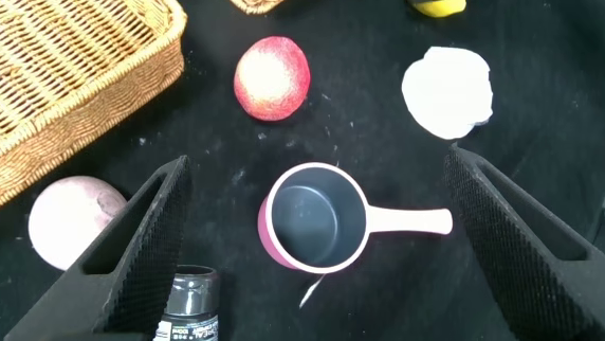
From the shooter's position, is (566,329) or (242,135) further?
(242,135)

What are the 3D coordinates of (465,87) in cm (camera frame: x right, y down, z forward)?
(18.8, -9.6, 40.0)

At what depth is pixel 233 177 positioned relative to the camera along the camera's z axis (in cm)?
31.2

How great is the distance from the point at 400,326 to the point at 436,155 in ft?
0.616

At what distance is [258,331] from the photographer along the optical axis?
11.08 inches

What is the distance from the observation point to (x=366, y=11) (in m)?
0.420

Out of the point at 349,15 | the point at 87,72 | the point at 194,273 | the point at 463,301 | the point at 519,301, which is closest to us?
the point at 519,301

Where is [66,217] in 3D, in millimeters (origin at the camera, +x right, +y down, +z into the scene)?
(-158, 31, 220)

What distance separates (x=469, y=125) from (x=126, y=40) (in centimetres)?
37.8

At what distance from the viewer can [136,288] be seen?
0.076 metres

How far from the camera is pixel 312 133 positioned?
0.350m

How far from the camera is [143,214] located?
9.1cm

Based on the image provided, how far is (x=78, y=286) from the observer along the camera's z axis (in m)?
0.069

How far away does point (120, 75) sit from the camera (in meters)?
0.242

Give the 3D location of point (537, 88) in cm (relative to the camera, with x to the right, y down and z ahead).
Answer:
(32.1, -11.2, 47.5)

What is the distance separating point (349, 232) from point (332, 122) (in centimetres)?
12.2

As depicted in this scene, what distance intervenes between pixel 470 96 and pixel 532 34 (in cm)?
20.6

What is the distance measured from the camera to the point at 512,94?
45.7cm

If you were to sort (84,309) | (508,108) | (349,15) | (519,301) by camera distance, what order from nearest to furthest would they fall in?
1. (84,309)
2. (519,301)
3. (349,15)
4. (508,108)

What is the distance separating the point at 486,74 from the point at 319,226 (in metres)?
0.274

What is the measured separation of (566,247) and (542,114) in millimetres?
470

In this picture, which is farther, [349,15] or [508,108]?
[508,108]

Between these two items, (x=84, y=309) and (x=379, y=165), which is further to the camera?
(x=379, y=165)
